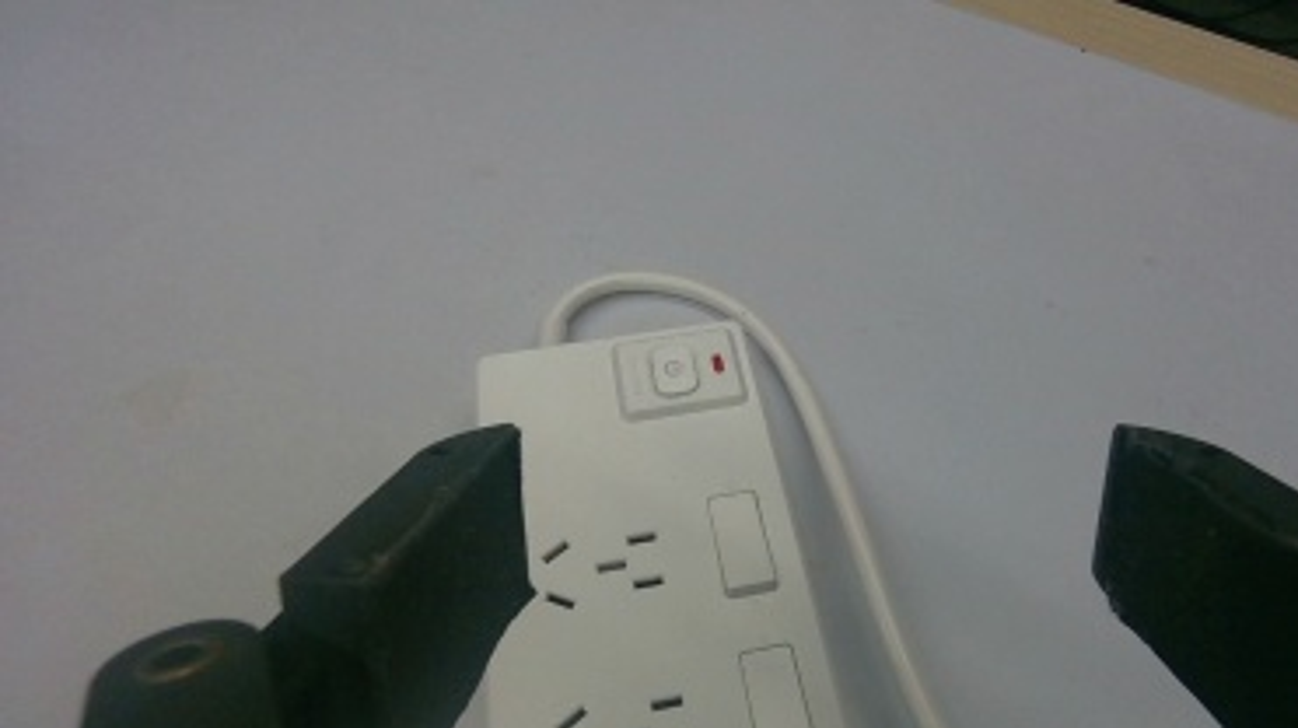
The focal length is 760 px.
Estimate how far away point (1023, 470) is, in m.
0.250
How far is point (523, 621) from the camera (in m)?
0.196
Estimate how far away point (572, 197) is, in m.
0.308
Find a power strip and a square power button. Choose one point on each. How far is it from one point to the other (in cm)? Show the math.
Power strip: pixel (666, 722), depth ≈ 18.4 cm
Square power button: pixel (676, 369), depth ≈ 23.3 cm
Difference across the image ≈ 8.9 cm
Depth difference = 23.3 - 18.4 = 4.9 cm
Total distance = √(difference across the image² + depth difference²) = √(8.9² + 4.9²) = 10.2 cm
